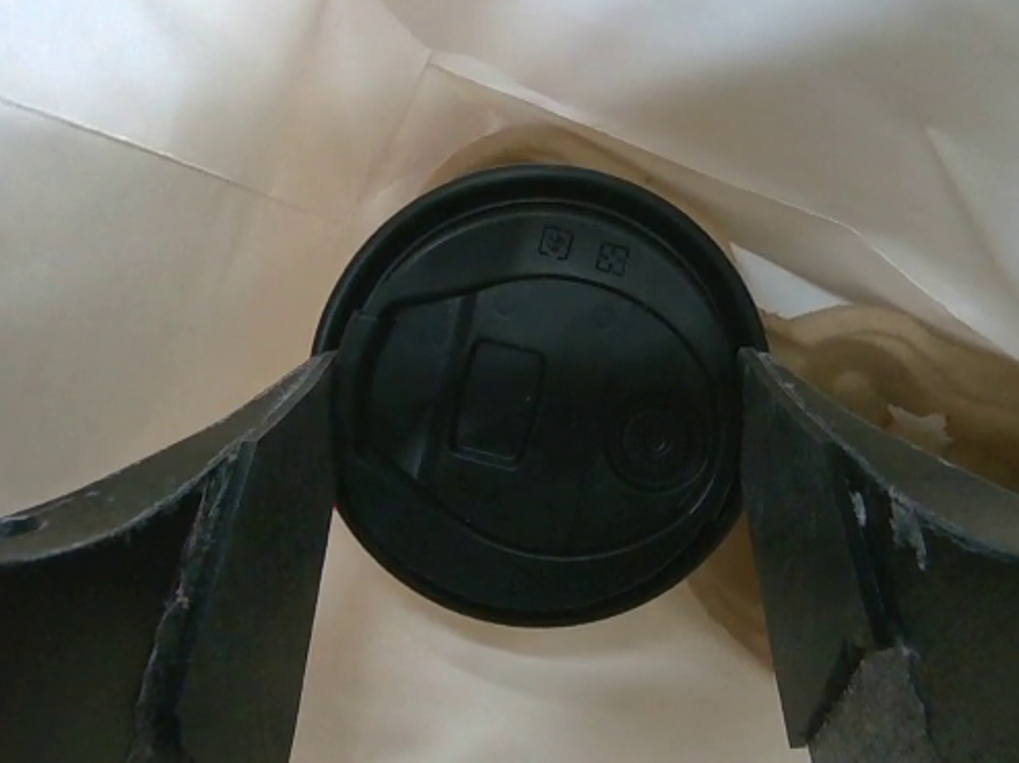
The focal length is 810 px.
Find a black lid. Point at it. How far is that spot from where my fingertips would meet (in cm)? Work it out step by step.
Where the fingertips would meet: at (545, 371), depth ≈ 14.9 cm
Black lid: at (545, 324), depth ≈ 14.0 cm
Forward = object depth - fingertip depth = 14.0 - 14.9 = -0.9 cm
Right of the fingertips ≈ 0.0 cm
Down from the fingertips ≈ -0.9 cm
Total distance = √(forward² + right² + down²) = √((-0.9)² + 0.0² + (-0.9)²) = 1.3 cm
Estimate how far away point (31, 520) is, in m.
0.075
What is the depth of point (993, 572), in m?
0.064
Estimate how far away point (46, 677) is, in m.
0.060
